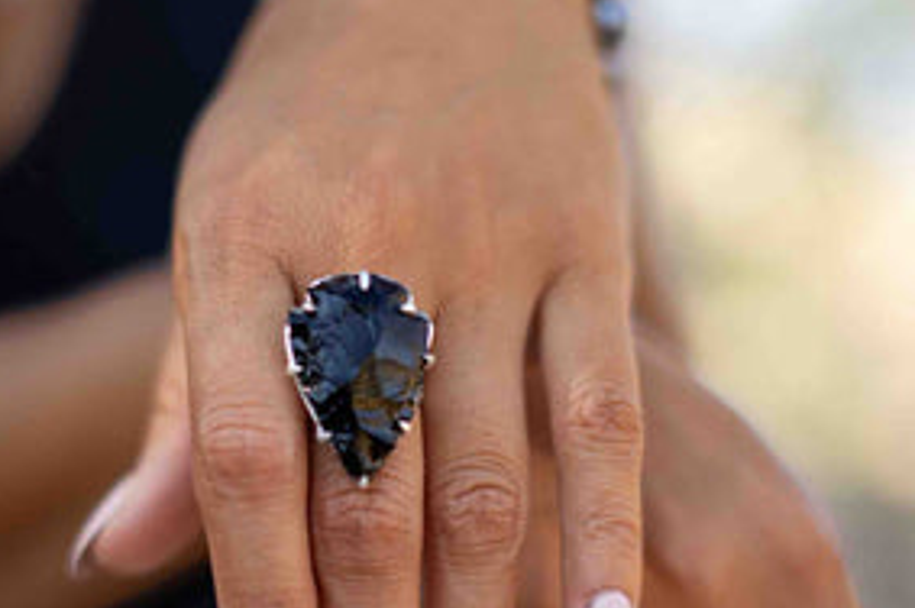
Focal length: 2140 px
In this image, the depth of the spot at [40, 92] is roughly 19.9 in.
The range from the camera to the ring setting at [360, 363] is 12.2 in.
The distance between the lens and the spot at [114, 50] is 20.2 in.
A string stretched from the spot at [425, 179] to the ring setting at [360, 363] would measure 1.7 in.
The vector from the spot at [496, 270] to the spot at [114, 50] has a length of 8.2 in.
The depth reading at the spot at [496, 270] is 13.2 in.
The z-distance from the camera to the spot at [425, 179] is 13.4 in.
